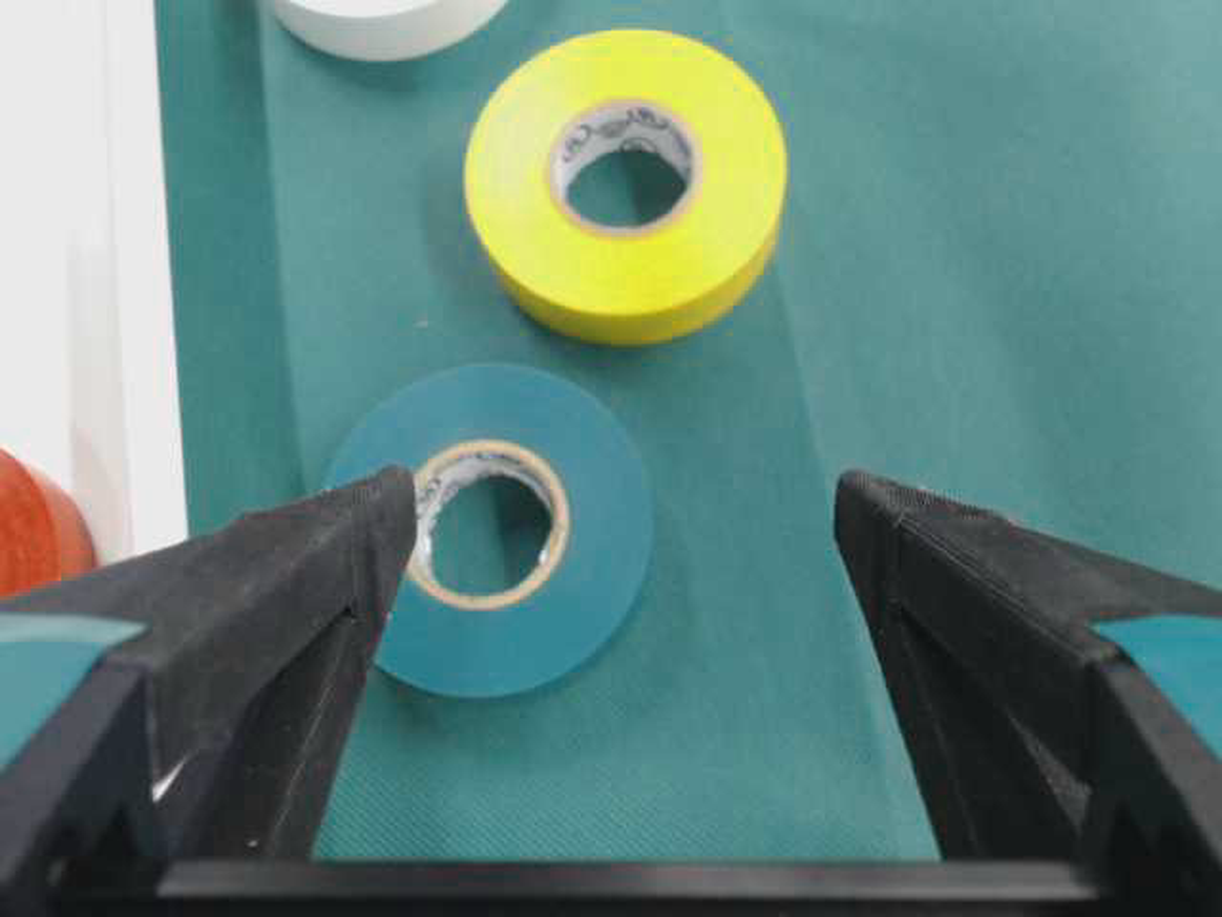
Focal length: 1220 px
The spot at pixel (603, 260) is two centimetres above the table.
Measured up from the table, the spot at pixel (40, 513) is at two centimetres.
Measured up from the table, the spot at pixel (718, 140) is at two centimetres.
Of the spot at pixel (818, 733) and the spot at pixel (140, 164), the spot at pixel (818, 733) is lower.
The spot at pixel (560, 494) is two centimetres above the table.
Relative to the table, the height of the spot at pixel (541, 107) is two centimetres.
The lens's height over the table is twenty-six centimetres.
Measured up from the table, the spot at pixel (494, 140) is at two centimetres.
